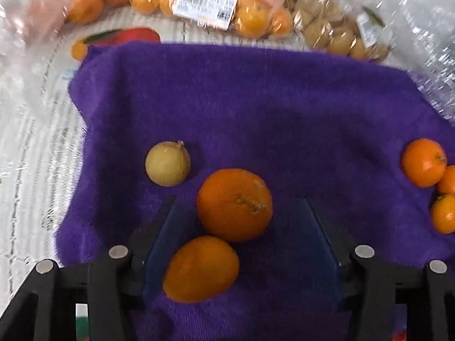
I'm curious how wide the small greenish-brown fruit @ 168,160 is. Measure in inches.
~1.0 inches
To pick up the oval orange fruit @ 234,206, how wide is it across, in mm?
~41 millimeters
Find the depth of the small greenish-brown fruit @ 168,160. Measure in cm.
~14.0 centimeters
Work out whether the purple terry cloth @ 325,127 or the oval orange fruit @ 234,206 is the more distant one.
the purple terry cloth
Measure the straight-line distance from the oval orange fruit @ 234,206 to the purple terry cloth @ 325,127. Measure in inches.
~4.4 inches
